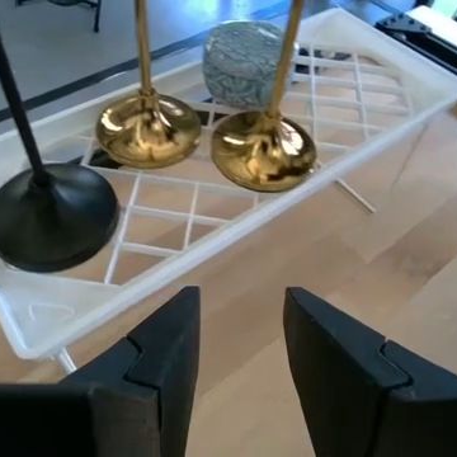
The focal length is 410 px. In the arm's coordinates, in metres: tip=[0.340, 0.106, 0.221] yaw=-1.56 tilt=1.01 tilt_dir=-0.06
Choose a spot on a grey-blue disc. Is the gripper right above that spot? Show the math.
Grey-blue disc: at (243, 62)
Going straight down, the gripper lands at: (185, 454)
Gap right in the image ≈ 0.019 m
Gap up in the image ≈ 0.186 m
Image right, in the arm's axes = (cos(yaw), sin(yaw)) = (cos(-1.56), sin(-1.56)) = (0.011, -1.000)
Image up, in the arm's axes = (-sin(yaw), cos(yaw)) = (1.000, 0.011)
Move = gap right · image right + gap up · image up = 0.019 · (0.011, -1.000) + 0.186 · (1.000, 0.011) = (0.186, -0.017) m
Target = tip + move = (0.340, 0.106) + (0.186, -0.017) = (0.526, 0.089) m
Distance to move = √(0.186² + (-0.017)²) = 0.187 m
Lined up (within 0.02 m)? 0.187 ≥ 0.02, so no
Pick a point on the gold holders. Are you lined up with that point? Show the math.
Gold holders: at (263, 145)
Going straight down, the gripper lands at: (185, 454)
Gap right in the image ≈ 0.032 m
Gap up in the image ≈ 0.138 m
Image right, in the arm's axes = (cos(yaw), sin(yaw)) = (cos(-1.56), sin(-1.56)) = (0.011, -1.000)
Image up, in the arm's axes = (-sin(yaw), cos(yaw)) = (1.000, 0.011)
Move = gap right · image right + gap up · image up = 0.032 · (0.011, -1.000) + 0.138 · (1.000, 0.011) = (0.138, -0.030) m
Target = tip + move = (0.340, 0.106) + (0.138, -0.030) = (0.478, 0.076) m
Distance to move = √(0.138² + (-0.030)²) = 0.141 m
Lined up (within 0.02 m)? 0.141 ≥ 0.02, so no
